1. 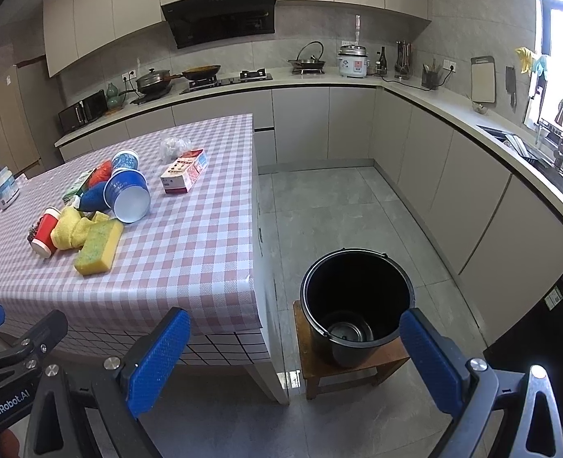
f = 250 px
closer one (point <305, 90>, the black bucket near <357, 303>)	The black bucket near <357, 303>.
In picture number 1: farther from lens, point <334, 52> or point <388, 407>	Point <334, 52>.
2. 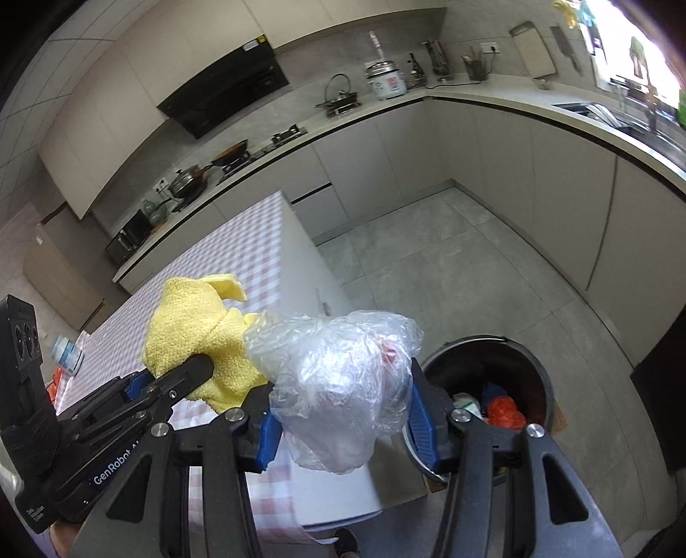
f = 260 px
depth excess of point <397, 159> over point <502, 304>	1.8 feet.
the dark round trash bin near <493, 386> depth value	1.5 feet.
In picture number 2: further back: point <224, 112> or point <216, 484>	Point <224, 112>.
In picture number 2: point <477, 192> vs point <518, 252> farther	Point <477, 192>.
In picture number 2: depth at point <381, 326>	0.4 feet.
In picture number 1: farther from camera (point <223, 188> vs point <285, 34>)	Point <285, 34>.
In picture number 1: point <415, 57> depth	5.8 feet.
